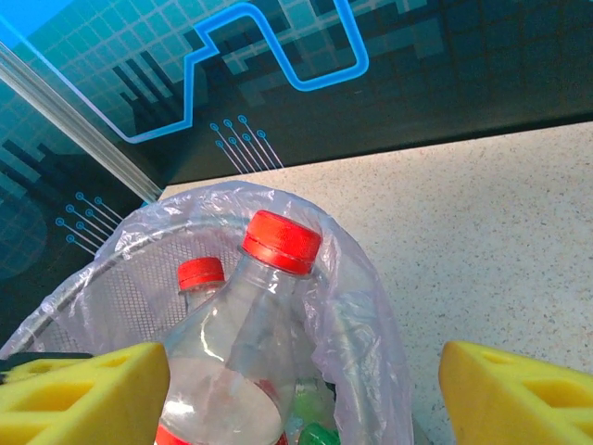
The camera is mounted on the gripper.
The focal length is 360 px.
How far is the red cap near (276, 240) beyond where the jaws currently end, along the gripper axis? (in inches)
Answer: It's 2.3 in.
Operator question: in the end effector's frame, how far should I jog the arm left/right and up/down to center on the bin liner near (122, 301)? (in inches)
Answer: It's 5.0 in to the left and 3.6 in down.
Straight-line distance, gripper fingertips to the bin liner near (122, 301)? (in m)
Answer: My estimate: 0.211 m.
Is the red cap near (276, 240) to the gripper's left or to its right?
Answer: Left.
